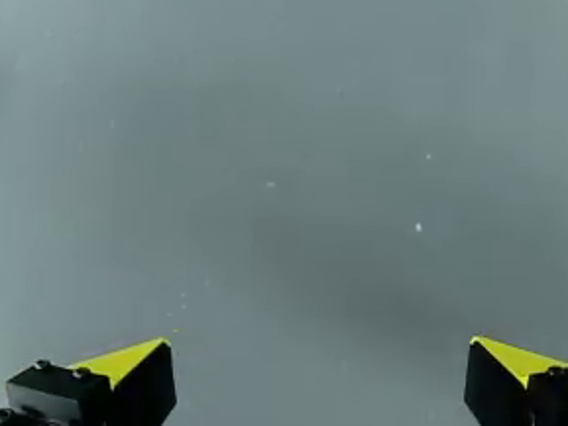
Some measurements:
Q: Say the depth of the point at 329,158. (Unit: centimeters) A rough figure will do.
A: 26 cm
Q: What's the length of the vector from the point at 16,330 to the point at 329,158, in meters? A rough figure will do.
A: 0.31 m
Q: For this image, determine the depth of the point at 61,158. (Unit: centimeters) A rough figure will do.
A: 31 cm
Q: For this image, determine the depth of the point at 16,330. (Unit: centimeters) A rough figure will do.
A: 31 cm
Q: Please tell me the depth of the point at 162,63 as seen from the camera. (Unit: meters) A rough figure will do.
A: 0.30 m
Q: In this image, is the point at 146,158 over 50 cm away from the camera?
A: no
